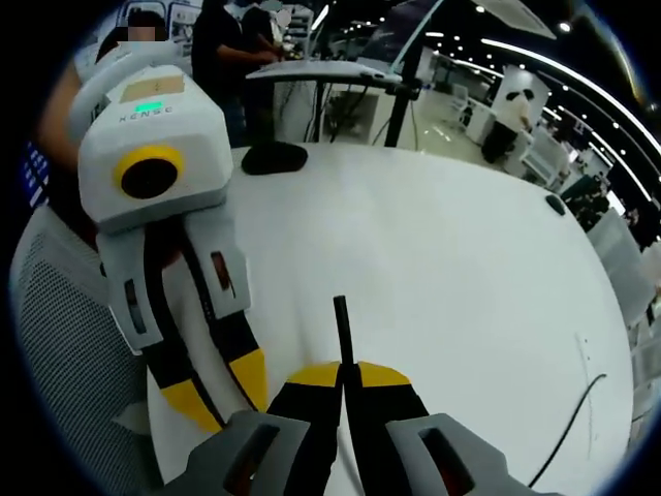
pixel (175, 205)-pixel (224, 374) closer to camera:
Pixel (175, 205)
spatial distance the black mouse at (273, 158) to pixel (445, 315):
30.0 centimeters
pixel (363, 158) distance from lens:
35.0 centimeters
